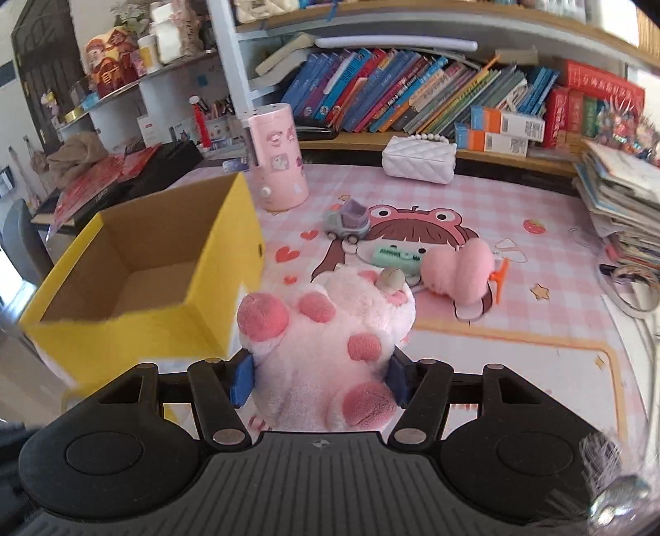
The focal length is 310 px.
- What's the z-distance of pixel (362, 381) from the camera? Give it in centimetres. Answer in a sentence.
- Relative to the camera, pixel (362, 381) sits at a depth of 11.3 cm.
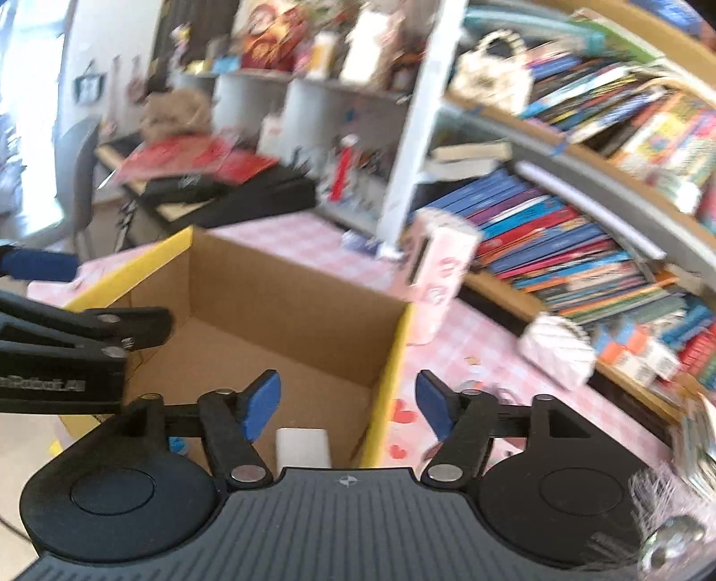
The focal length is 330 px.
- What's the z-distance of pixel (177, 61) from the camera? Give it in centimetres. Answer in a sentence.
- Relative to the camera, pixel (177, 61) sits at a depth of 145.2 cm.
